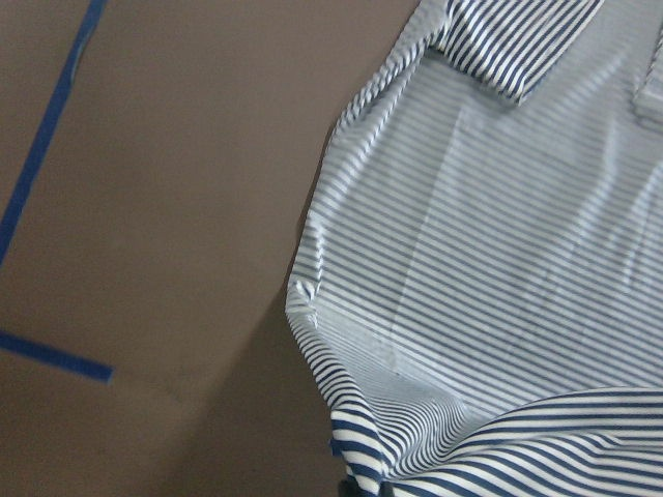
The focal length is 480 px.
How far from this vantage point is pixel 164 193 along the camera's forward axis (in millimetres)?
339

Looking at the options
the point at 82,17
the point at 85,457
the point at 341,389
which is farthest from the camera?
the point at 82,17

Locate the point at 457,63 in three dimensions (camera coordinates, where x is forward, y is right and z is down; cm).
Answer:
(37.9, 9.9, -14.8)

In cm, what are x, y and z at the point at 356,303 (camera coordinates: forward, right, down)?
(34.0, 1.8, 3.7)

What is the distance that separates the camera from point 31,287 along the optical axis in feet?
1.04

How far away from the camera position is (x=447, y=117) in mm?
374

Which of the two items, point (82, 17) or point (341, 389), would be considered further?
point (82, 17)

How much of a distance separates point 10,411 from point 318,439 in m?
0.20

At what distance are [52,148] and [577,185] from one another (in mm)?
390

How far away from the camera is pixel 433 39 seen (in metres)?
0.37

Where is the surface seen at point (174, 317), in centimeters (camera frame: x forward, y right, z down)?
(32.7, -10.7, 4.5)

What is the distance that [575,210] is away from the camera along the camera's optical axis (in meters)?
0.37

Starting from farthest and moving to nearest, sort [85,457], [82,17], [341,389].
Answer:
[82,17], [85,457], [341,389]

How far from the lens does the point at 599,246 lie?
370 mm

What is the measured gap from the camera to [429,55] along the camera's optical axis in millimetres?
383

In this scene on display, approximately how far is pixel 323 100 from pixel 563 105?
0.639ft

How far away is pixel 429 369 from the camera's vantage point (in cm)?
33.6

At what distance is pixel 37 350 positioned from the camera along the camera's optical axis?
0.31 m

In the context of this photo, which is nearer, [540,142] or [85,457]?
[85,457]

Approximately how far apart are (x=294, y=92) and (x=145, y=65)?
0.11 metres

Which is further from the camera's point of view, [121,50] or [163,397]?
[121,50]

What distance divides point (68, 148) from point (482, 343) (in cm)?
32.1
